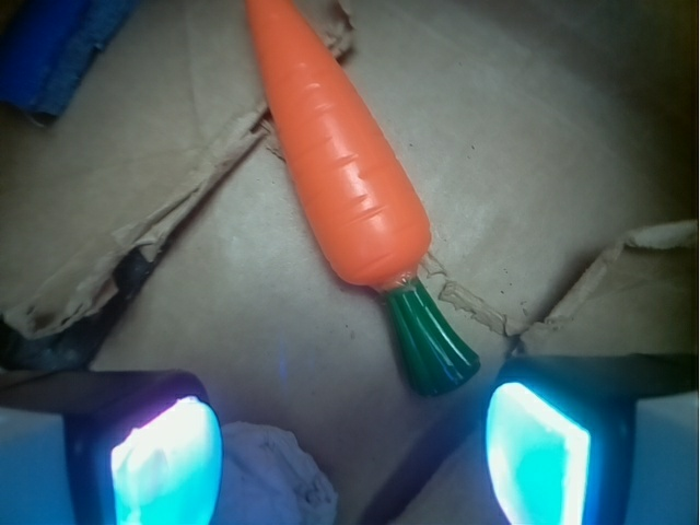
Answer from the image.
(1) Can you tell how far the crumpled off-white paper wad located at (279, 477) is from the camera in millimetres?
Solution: 86 millimeters
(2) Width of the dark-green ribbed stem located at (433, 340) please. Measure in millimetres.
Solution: 16 millimeters
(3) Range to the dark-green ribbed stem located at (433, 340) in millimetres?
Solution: 92 millimeters
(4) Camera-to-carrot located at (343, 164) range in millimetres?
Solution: 91 millimeters
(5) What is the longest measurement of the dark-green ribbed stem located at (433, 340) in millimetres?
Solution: 30 millimeters
